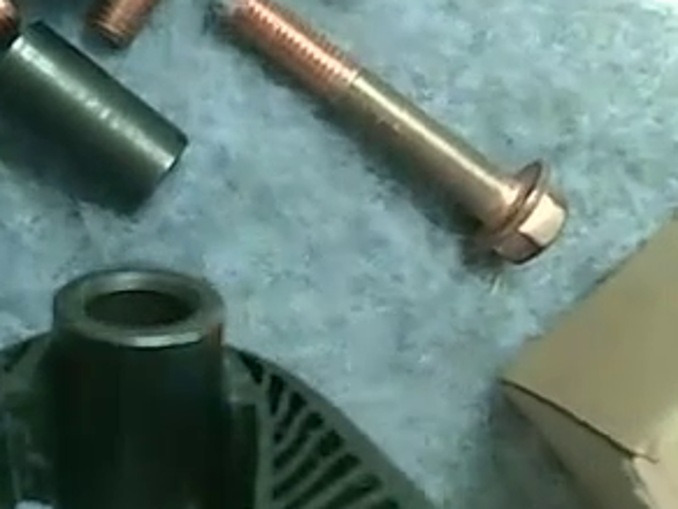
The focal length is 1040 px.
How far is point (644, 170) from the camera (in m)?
0.202
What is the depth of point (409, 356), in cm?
19.8
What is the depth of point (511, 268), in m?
0.199
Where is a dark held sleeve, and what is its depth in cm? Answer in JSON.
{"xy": [138, 466], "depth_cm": 11.2}
